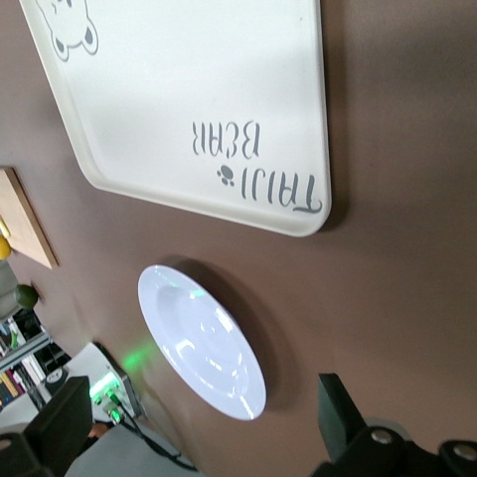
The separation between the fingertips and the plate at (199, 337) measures 355 mm.
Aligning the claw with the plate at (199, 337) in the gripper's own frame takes 28 mm left and 109 mm down.
